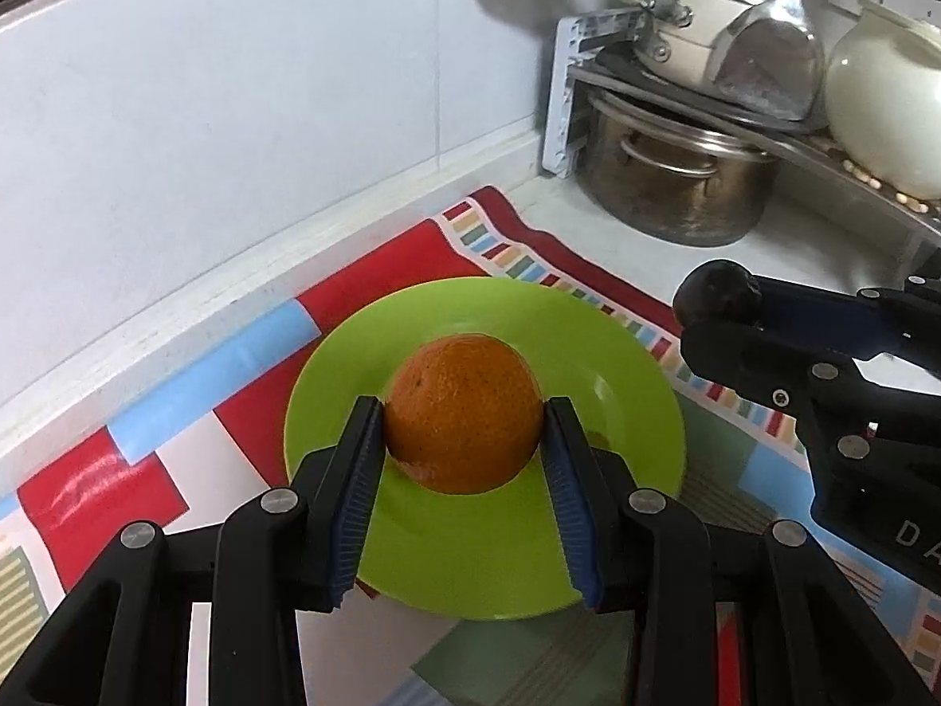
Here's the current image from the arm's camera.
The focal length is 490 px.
Q: Would a 2 cm slot accommodate the large orange at x=465, y=400 widthwise?
Options: Yes | No
A: No
Q: Of the large orange at x=465, y=400 and the patchwork cloth at x=398, y=680, which one is farther from the camera?
Options: the large orange | the patchwork cloth
A: the patchwork cloth
